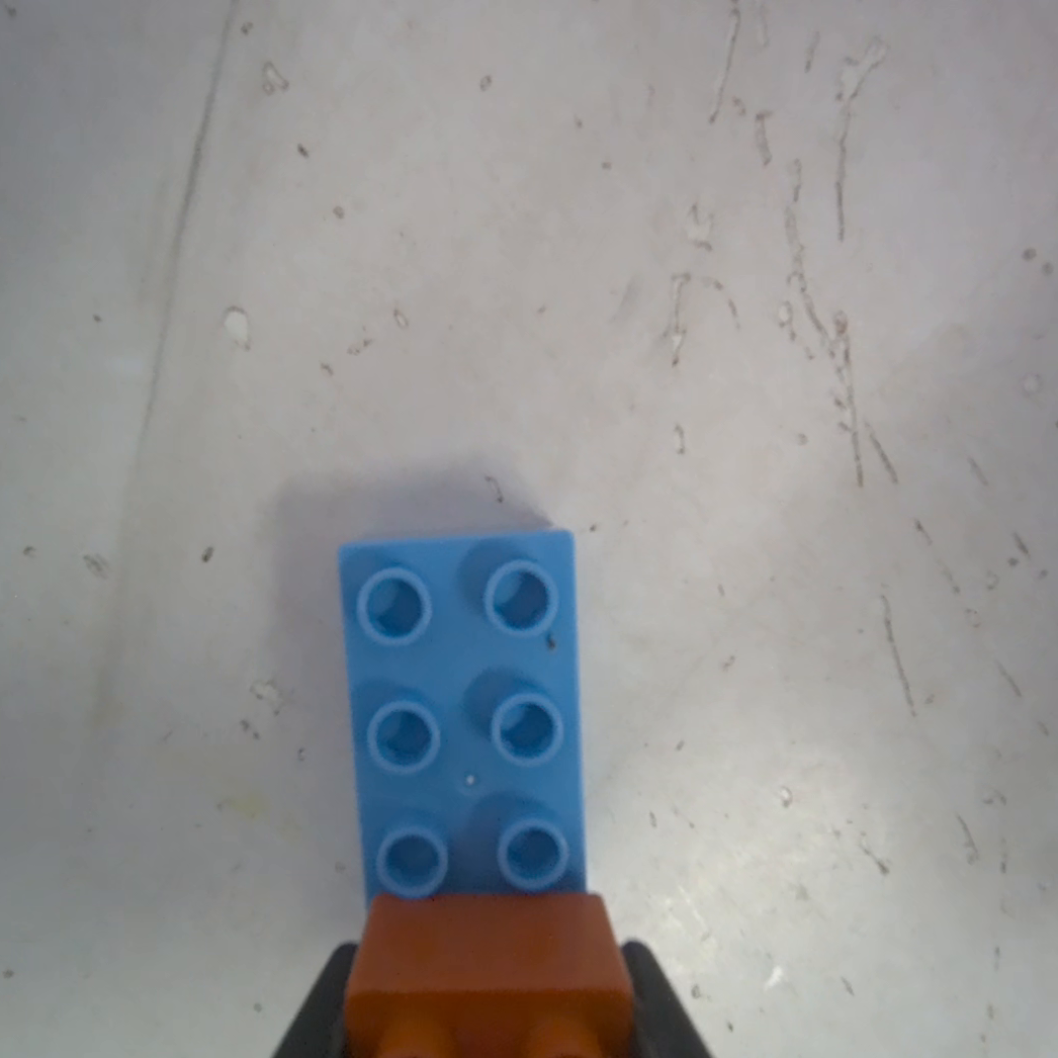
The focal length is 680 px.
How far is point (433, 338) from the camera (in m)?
0.10
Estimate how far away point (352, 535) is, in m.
0.11
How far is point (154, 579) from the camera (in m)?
0.11
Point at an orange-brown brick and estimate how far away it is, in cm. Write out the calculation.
Position in the image: (489, 996)
Endpoints: (345, 1015), (631, 1015)
Size in pixels = 631 - 345 = 286 px
Physical size ≈ 3.1 cm
Depth = focal length · physical size / size in pixels = 680 · 3.1 / 286 = 7.4 cm
